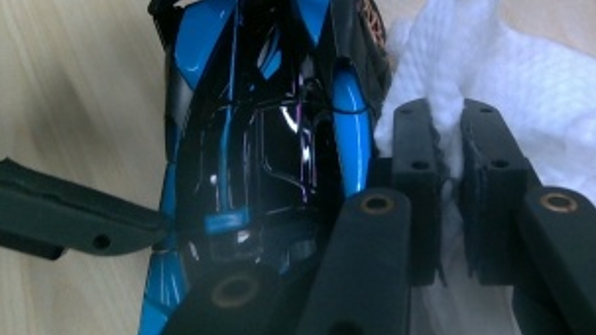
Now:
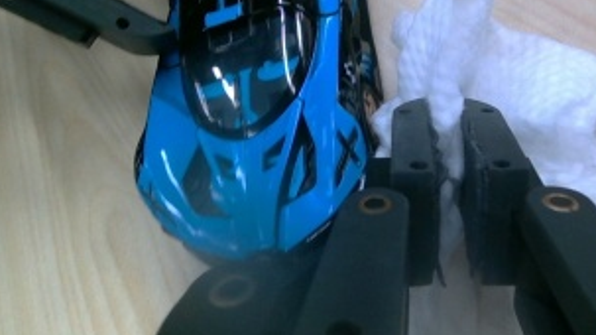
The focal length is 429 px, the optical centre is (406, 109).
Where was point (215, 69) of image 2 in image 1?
hidden
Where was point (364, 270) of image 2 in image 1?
on the gripper
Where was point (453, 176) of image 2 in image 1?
moved
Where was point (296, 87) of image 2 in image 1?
hidden
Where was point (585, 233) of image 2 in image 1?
on the gripper
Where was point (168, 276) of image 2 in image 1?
out of view
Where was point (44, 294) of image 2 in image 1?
out of view
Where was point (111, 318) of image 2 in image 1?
out of view
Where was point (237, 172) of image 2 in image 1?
out of view
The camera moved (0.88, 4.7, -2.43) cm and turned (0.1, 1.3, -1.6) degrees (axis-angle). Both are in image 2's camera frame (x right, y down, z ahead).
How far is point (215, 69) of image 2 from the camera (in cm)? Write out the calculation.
In image 1: hidden, so can't triangulate
Depth by eye: about 11.7 cm
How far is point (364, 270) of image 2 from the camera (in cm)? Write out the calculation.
In image 1: it moves with the camera, so can't triangulate
Depth by eye: about 5.4 cm
